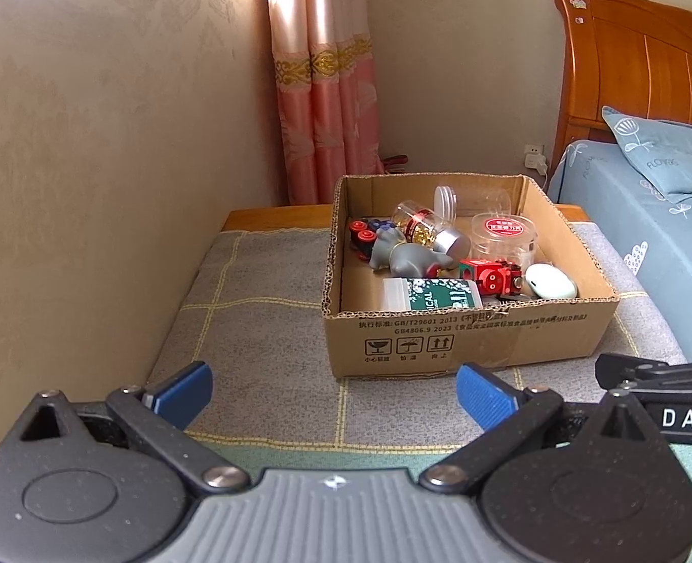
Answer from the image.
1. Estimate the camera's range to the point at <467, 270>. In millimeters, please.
341 mm
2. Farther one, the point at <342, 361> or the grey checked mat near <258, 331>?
the grey checked mat near <258, 331>
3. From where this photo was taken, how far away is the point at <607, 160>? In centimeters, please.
95.4 cm
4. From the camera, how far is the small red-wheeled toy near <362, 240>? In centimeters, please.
39.7 cm
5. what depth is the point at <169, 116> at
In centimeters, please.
35.2 cm
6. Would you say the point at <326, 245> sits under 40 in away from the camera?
yep
